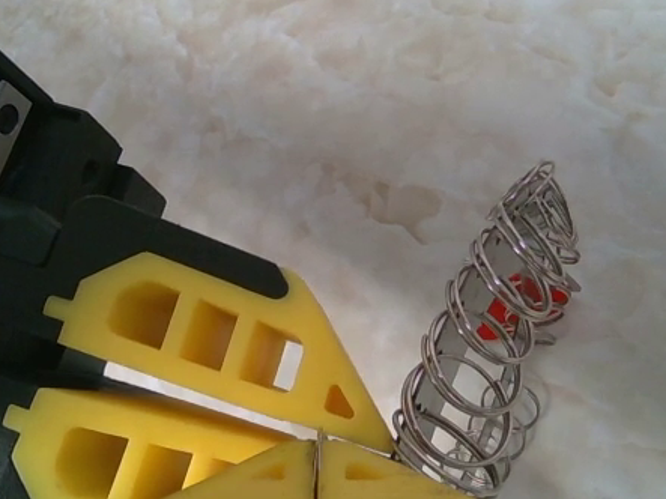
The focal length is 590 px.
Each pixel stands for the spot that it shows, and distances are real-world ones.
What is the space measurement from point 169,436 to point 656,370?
200 millimetres

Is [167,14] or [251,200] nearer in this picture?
[251,200]

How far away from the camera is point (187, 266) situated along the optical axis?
105 millimetres

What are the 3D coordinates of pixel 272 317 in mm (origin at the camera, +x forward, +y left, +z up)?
(107, 11, -12)

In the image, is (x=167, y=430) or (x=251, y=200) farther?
(x=251, y=200)

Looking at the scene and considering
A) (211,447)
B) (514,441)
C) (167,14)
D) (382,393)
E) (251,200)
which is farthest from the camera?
(167,14)

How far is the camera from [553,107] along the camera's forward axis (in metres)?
0.287

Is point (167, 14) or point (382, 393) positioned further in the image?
point (167, 14)

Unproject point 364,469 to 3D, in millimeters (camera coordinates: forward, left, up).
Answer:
(81, -4, -30)

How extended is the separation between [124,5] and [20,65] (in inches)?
4.59

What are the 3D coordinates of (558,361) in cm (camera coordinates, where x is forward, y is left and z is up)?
(24.5, -9.3, -4.6)

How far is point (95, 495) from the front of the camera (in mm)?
96

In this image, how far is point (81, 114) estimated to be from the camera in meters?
0.132

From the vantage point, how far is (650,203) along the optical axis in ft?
0.831

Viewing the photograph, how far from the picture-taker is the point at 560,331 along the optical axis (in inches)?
9.83

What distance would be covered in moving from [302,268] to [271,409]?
0.209 m

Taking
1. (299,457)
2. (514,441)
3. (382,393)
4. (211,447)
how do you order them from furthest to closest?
1. (382,393)
2. (514,441)
3. (211,447)
4. (299,457)

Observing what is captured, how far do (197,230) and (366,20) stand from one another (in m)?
0.163

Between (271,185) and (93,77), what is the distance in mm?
212

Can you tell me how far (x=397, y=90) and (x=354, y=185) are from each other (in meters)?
0.060

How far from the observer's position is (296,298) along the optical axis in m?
0.109

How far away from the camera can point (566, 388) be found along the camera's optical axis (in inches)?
9.47

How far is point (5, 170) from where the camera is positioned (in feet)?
0.406
